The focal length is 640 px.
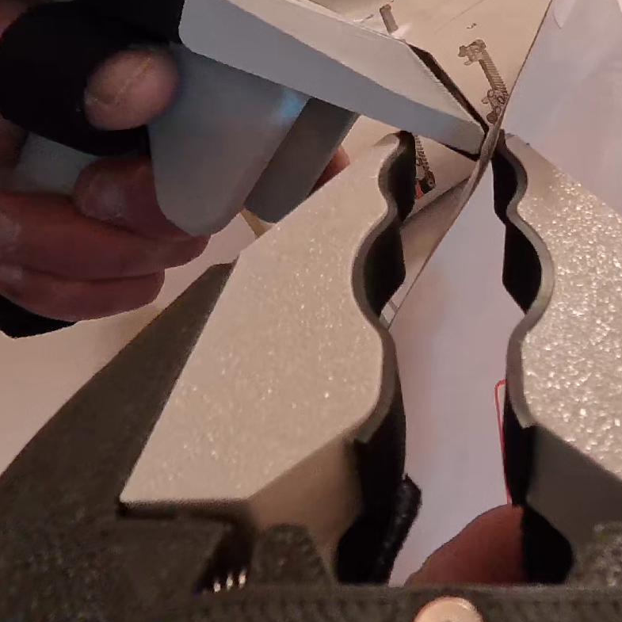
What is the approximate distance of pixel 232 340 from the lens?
0.285 feet

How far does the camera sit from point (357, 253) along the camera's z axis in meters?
0.10

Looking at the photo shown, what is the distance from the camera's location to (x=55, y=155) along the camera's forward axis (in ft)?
0.59

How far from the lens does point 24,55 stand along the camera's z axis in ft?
0.47

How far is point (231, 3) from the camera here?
12.2 centimetres

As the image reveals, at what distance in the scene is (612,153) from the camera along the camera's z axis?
252 millimetres

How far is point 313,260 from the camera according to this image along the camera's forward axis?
96 millimetres

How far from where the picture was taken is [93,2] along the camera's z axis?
0.435 feet
